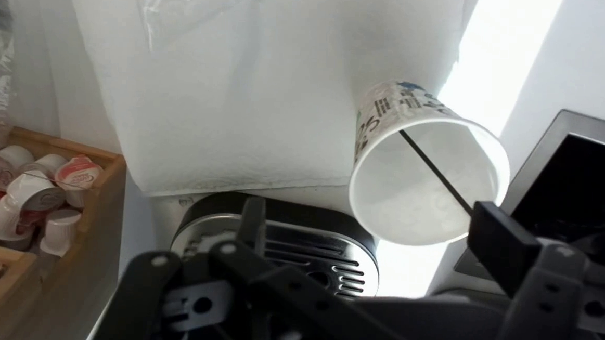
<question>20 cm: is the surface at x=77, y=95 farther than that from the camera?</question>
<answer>Yes</answer>
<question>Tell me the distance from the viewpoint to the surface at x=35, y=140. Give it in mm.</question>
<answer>327 mm</answer>
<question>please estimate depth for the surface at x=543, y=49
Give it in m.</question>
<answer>0.287 m</answer>
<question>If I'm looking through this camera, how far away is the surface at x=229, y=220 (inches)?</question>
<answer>12.9 in</answer>
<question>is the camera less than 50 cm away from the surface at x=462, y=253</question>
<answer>Yes</answer>
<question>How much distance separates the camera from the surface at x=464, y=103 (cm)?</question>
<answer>30.9 cm</answer>
